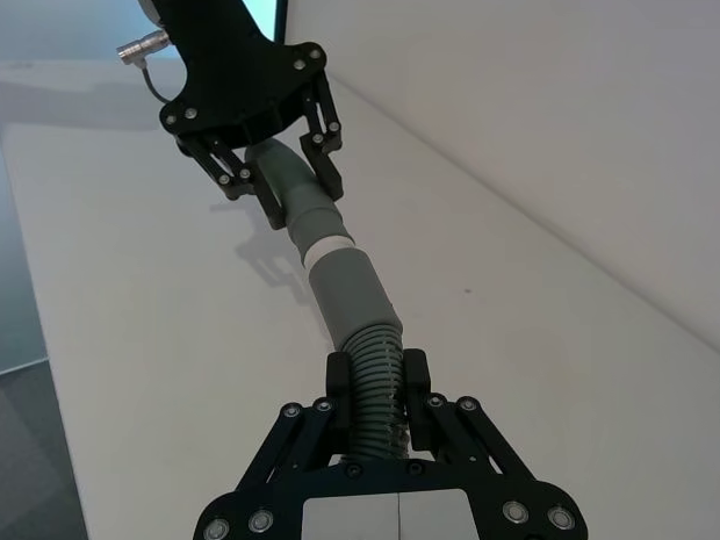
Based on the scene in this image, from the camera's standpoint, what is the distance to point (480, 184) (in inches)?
22.89

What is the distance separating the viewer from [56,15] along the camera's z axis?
2.306 feet

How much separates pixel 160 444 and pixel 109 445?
0.026 meters

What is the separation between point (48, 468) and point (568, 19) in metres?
1.188

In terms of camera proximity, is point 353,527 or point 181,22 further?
point 181,22

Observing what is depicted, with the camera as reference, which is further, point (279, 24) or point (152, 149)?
point (279, 24)

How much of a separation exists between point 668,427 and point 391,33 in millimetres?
565

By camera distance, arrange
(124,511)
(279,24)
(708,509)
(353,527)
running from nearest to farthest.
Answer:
(353,527), (124,511), (708,509), (279,24)

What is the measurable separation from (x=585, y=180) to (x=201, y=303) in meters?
0.406

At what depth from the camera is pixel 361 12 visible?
662 millimetres

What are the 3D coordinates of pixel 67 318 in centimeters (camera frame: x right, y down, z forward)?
(-19.9, 3.3, 30.7)

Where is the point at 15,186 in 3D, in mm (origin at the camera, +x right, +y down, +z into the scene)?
(-306, -75, 401)

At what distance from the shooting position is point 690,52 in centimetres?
37.0

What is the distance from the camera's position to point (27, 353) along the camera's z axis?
43.10 inches

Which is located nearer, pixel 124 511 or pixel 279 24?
pixel 124 511

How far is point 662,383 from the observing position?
37.6 cm

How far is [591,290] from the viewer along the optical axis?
451 mm

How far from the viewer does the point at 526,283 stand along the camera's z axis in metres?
0.438

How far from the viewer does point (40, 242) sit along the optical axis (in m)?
0.356

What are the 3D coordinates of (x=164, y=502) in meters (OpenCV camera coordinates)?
(-0.100, 0.119, 0.231)

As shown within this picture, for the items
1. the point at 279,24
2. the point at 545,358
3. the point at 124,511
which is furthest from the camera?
the point at 279,24

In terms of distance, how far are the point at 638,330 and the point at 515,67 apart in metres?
0.303

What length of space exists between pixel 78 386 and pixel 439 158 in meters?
0.484
